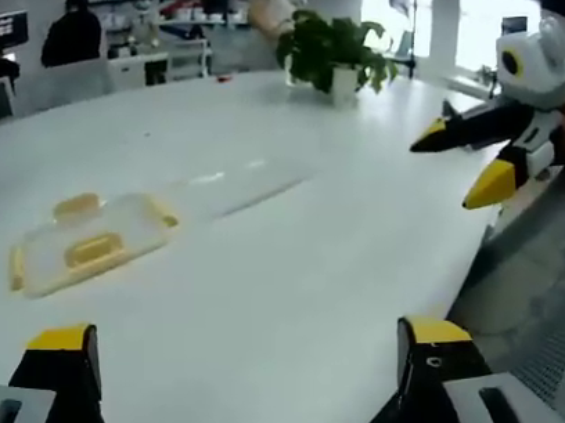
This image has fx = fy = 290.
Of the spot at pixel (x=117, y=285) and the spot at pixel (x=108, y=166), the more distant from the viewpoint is the spot at pixel (x=108, y=166).
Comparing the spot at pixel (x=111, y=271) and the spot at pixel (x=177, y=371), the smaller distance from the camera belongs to the spot at pixel (x=177, y=371).
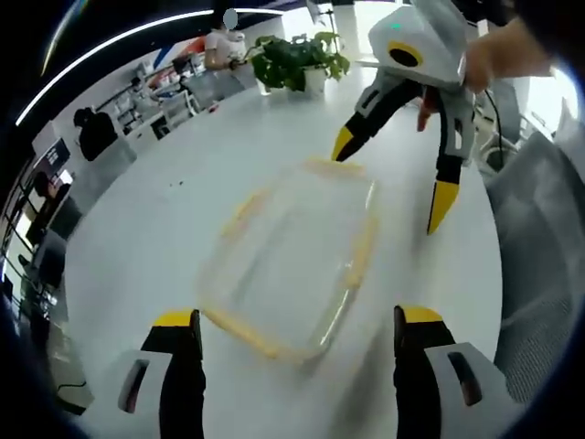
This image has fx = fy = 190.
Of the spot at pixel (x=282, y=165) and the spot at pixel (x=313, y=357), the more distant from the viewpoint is the spot at pixel (x=282, y=165).
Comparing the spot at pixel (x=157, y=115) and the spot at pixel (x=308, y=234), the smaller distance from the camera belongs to the spot at pixel (x=308, y=234).
